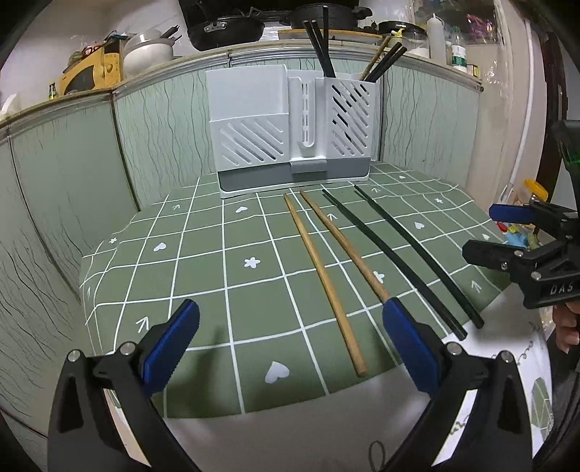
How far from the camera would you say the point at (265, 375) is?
11.4 centimeters.
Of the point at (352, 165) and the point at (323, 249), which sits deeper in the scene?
The point at (352, 165).
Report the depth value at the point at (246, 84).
23.8 centimeters.
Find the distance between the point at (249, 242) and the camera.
21.7 centimeters.
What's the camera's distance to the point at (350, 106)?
26.9 centimeters.
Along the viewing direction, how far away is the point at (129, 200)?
68.1 centimeters.
